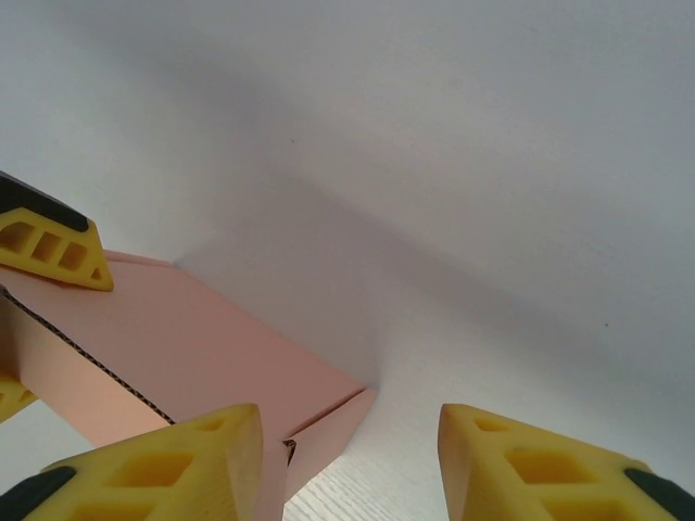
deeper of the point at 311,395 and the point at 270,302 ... the point at 270,302
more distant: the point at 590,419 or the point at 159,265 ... the point at 159,265
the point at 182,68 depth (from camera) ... 0.30 m
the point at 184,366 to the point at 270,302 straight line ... 0.11 m
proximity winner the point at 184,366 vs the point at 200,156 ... the point at 184,366
